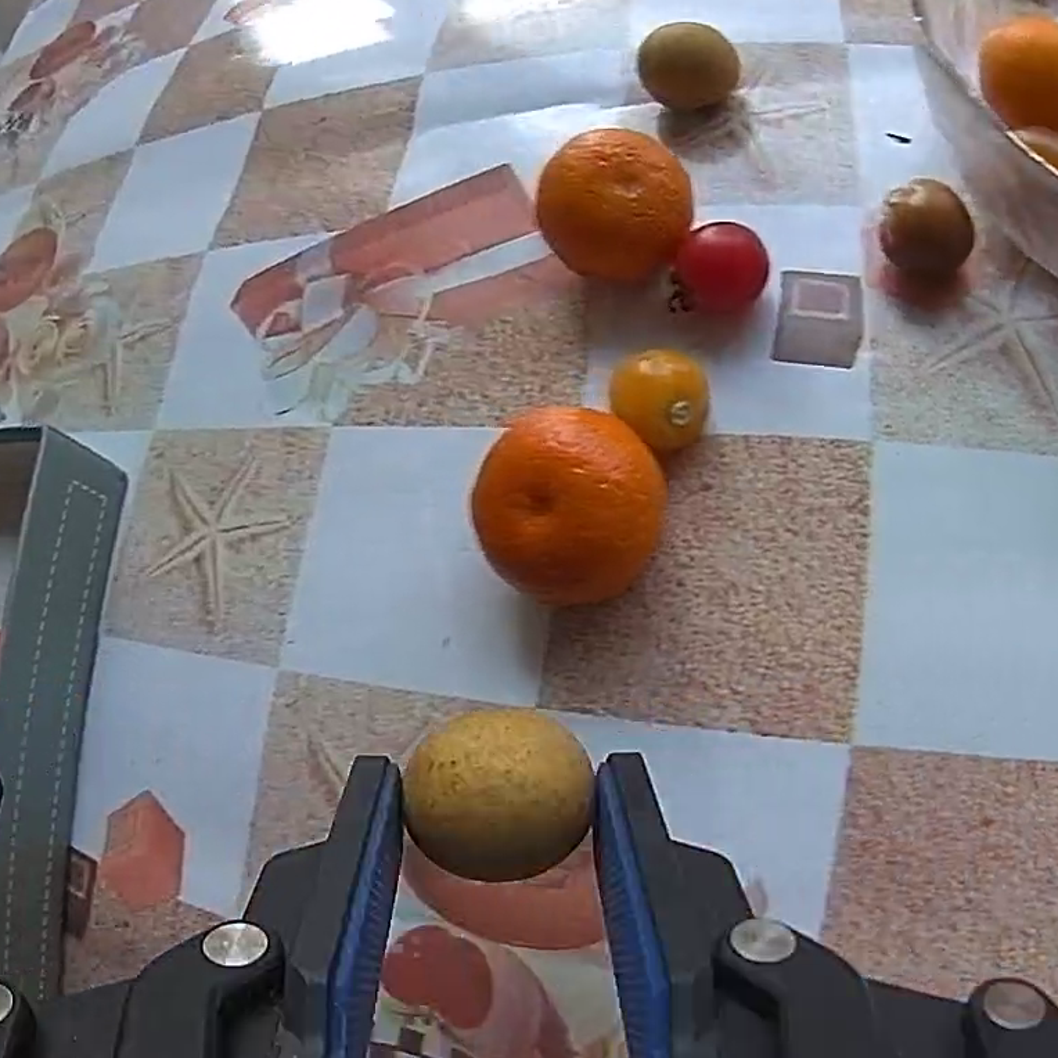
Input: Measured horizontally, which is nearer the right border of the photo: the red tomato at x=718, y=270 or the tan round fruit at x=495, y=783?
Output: the red tomato
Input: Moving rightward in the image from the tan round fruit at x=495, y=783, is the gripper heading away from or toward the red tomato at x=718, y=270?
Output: toward
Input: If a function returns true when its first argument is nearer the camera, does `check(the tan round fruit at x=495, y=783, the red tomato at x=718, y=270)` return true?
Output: yes
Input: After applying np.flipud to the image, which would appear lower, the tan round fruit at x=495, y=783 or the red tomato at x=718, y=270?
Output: the red tomato
